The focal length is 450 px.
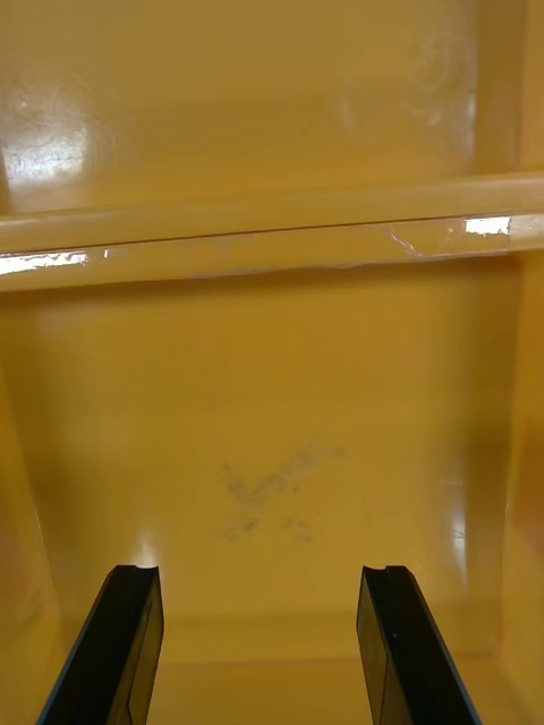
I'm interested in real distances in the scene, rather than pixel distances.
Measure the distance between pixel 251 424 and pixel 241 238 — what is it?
0.124 meters

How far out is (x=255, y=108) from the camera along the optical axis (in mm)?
228

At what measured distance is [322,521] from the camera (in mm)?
283

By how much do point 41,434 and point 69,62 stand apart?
0.676 ft

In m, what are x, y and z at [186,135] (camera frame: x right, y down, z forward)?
(-0.040, -0.118, 0.232)

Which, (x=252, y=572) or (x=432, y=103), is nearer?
(x=432, y=103)

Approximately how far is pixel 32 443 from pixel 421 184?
0.257 metres

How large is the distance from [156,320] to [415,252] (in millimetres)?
145

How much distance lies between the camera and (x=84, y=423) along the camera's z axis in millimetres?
271

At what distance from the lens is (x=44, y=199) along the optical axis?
24.0cm

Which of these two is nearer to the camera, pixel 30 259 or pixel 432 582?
pixel 30 259

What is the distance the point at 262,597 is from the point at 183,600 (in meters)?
0.053

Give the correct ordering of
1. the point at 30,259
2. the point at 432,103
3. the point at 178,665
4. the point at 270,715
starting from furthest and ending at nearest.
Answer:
1. the point at 178,665
2. the point at 270,715
3. the point at 432,103
4. the point at 30,259

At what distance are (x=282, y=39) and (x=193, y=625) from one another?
356 millimetres

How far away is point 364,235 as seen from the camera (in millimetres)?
179

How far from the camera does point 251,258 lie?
0.183 m

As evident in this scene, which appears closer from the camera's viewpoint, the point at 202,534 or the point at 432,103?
the point at 432,103

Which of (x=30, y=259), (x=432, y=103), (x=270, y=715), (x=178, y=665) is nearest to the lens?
(x=30, y=259)

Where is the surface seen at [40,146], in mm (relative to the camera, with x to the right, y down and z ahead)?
(-117, -114, 234)

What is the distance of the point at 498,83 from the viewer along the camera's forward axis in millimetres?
225

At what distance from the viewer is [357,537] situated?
0.936 feet

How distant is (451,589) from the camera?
0.294 m

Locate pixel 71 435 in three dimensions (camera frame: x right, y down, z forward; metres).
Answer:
(-0.117, 0.045, 0.273)
